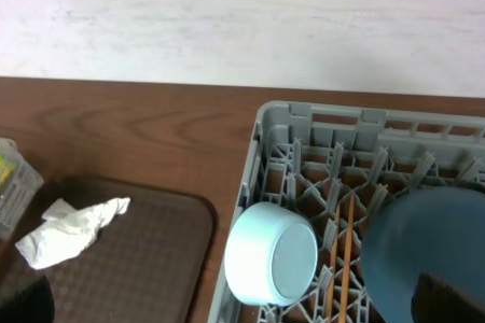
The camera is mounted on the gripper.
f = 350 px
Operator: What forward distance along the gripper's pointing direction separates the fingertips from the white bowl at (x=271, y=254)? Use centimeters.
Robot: 21.6
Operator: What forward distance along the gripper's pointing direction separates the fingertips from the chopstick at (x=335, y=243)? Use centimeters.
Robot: 30.4
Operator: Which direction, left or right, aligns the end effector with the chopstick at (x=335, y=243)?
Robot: right
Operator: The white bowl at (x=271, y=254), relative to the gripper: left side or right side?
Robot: right
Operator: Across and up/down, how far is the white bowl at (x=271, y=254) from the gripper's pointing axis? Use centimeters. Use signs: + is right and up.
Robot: 3.5, -14.7
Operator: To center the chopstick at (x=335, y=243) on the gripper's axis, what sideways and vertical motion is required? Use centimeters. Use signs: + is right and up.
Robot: 12.8, -19.6
